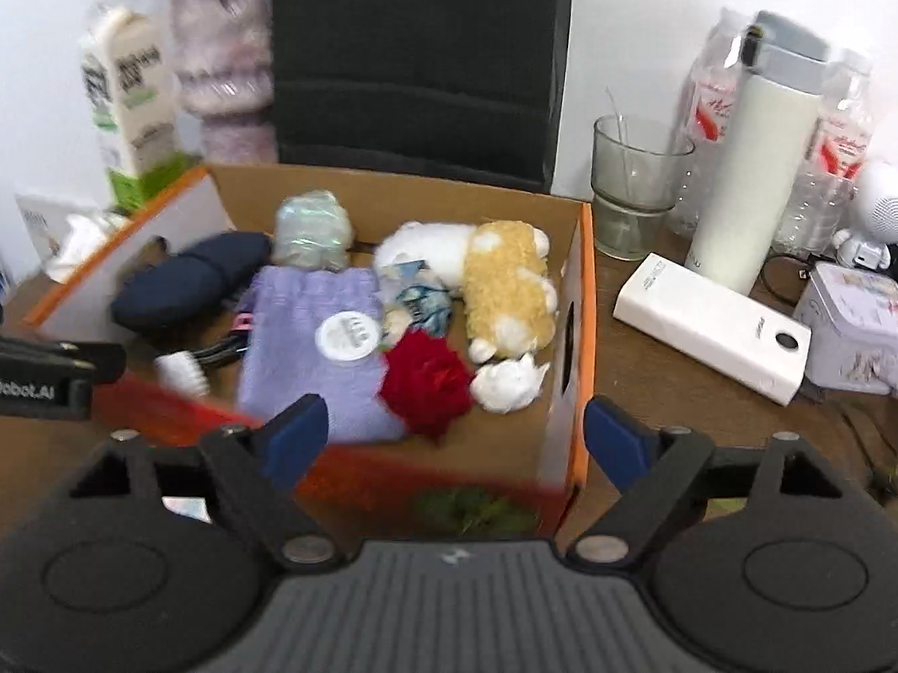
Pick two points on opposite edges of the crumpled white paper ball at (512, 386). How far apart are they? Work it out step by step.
Physical size ≈ 3.0 cm
Endpoints: (506, 360), (518, 409)
Size in pixels = √((518 - 506)² + (409 - 360)²) = 50 px
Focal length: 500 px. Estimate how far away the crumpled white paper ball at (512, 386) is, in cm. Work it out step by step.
Depth = focal length · physical size / size in pixels = 500 · 3.0 / 50 = 30.0 cm
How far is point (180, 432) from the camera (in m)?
0.22
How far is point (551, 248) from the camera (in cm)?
36.8
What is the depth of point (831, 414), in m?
0.28
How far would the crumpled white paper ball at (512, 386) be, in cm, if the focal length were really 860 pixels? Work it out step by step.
Depth = focal length · physical size / size in pixels = 860 · 3.0 / 50 = 51.6 cm
